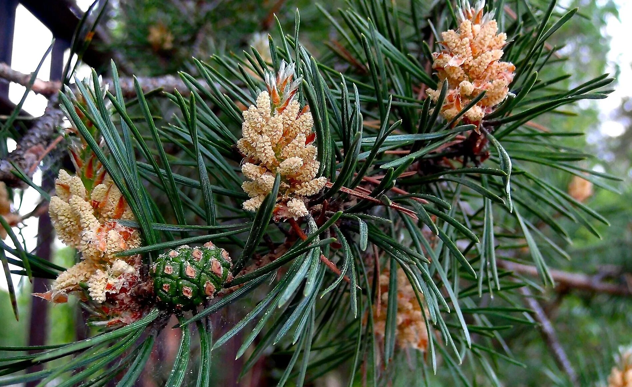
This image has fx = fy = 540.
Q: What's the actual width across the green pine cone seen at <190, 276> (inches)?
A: ~0.8in
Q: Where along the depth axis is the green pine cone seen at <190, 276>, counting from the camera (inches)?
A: ~6.8in
